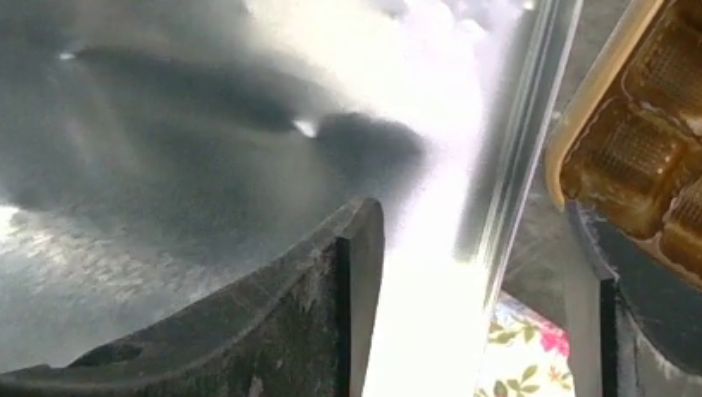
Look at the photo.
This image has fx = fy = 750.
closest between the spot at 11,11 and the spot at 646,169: The spot at 11,11
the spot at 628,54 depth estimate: 24.6 centimetres
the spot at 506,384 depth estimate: 32.3 centimetres
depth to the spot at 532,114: 18.4 centimetres
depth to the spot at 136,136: 18.9 centimetres
